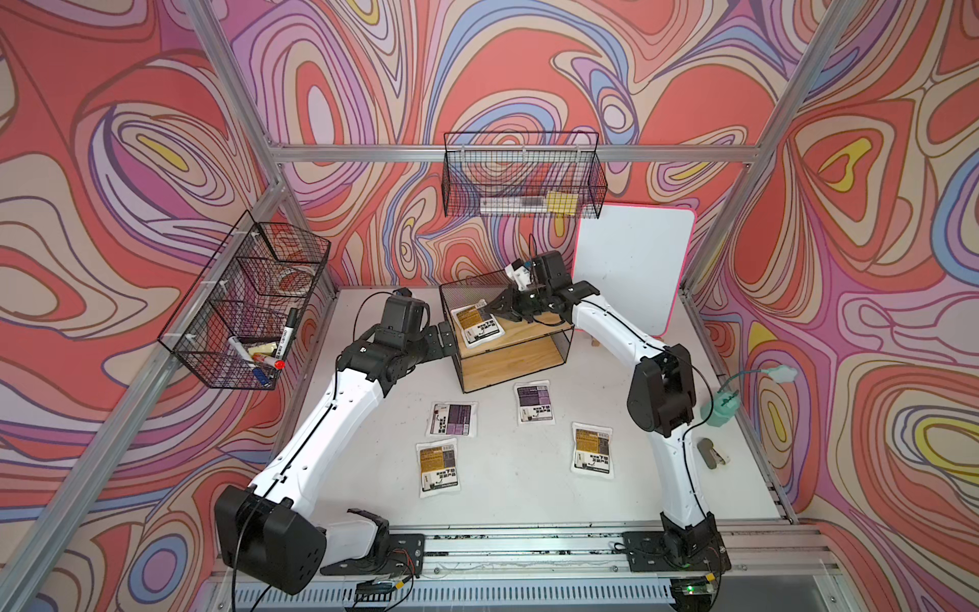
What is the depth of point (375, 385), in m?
0.507
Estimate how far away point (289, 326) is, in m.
0.702
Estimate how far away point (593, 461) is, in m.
0.859
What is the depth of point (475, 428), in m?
0.910
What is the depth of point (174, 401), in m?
0.659
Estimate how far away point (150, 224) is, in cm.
60.7
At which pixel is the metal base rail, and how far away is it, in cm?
(468, 567), 74.0 cm
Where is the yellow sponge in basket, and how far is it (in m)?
(570, 202), 0.926 m
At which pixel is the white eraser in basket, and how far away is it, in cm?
(517, 203), 82.9 cm
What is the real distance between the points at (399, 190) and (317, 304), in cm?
46.6
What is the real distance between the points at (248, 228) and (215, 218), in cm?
6.3
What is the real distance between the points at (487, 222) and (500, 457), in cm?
64.9
